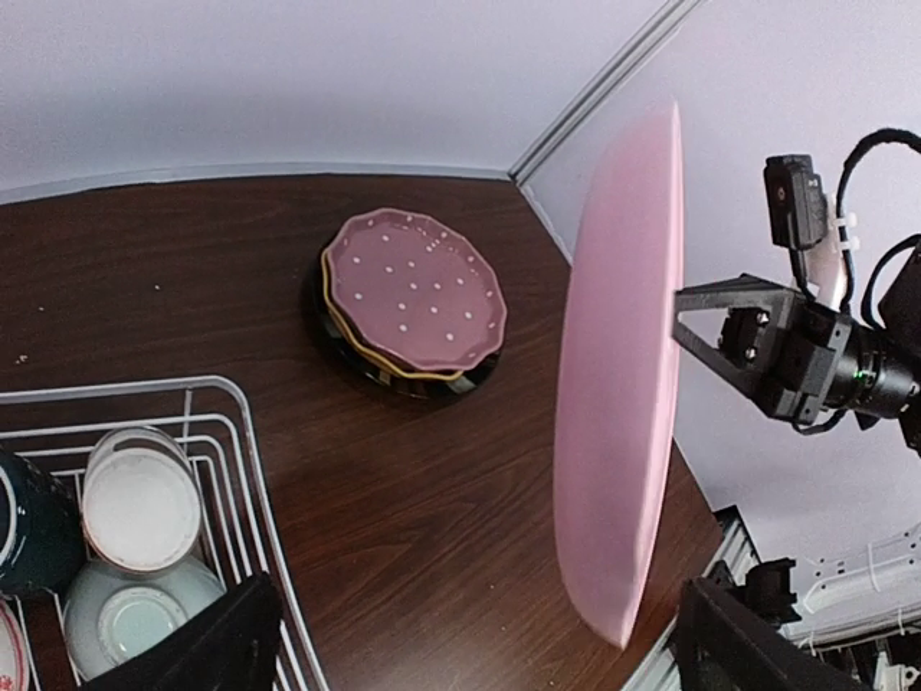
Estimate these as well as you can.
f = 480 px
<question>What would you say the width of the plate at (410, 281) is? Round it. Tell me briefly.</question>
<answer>The plate at (410, 281) is approximately 20 centimetres in width.</answer>
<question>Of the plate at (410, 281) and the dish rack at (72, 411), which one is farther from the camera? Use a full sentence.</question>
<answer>Measured from the camera, the farther of the dish rack at (72, 411) and the plate at (410, 281) is the plate.</answer>
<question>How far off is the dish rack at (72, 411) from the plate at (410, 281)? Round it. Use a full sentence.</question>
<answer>Going straight from the plate at (410, 281) to the dish rack at (72, 411) covers 34 centimetres.</answer>
